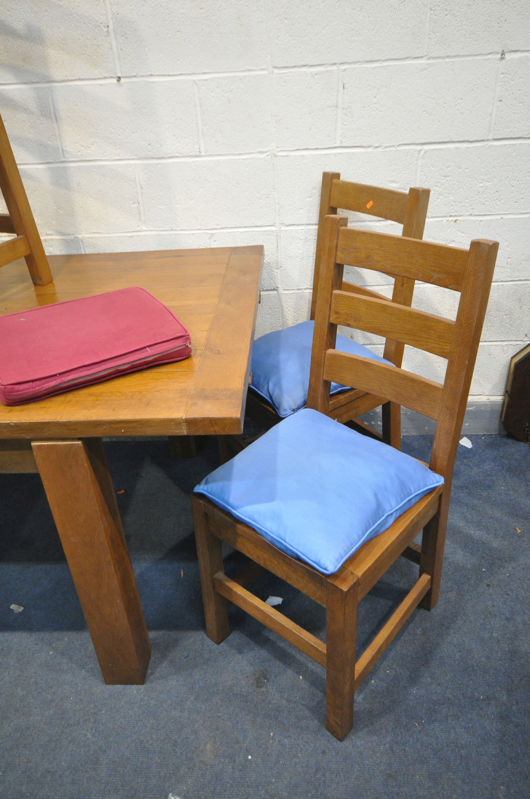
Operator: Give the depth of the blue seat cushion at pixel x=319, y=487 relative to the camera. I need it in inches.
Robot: 60.2 in.
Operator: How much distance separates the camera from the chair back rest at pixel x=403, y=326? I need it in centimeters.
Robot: 159.1 cm.
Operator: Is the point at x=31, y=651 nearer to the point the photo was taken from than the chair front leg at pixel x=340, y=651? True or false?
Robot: False.
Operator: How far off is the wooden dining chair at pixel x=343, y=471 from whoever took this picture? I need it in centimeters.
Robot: 156.9 cm.
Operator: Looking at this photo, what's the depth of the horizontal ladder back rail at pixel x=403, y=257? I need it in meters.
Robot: 1.553 m.
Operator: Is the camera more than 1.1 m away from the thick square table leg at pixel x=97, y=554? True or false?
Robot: True.
